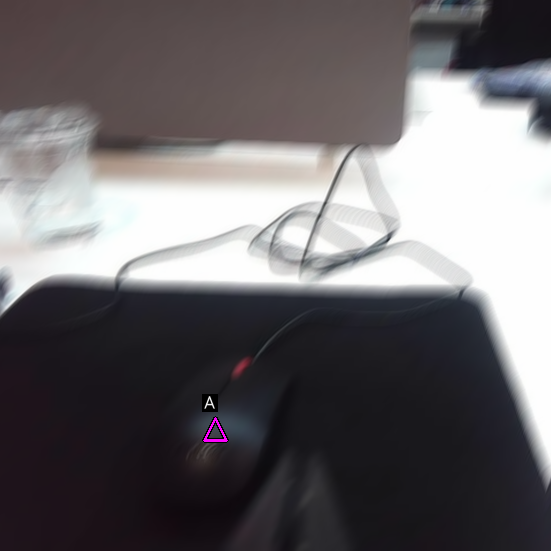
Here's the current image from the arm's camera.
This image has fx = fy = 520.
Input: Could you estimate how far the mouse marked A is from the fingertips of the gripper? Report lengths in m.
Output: 0.177
